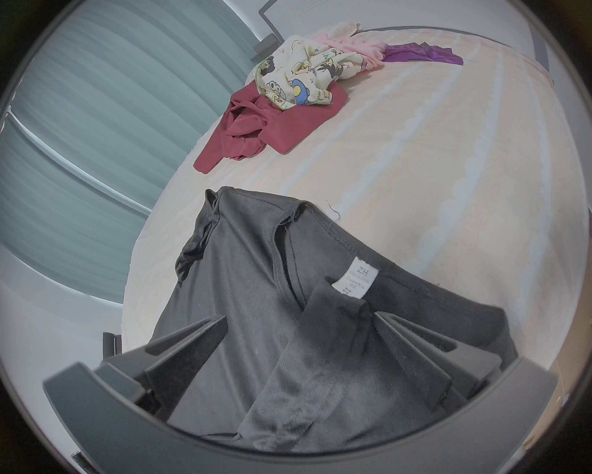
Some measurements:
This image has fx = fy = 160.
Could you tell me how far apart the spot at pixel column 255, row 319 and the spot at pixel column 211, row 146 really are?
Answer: Roughly 38.9 cm.
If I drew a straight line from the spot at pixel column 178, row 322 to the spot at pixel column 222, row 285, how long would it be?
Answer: Roughly 12.6 cm in a straight line.
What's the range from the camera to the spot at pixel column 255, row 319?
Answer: 13.7 cm or so.
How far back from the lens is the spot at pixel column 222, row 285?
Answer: The depth is 17.3 cm.
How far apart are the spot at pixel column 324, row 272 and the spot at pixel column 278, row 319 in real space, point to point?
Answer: About 5.6 cm apart.
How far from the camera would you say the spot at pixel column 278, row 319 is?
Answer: About 12.6 cm from the camera.
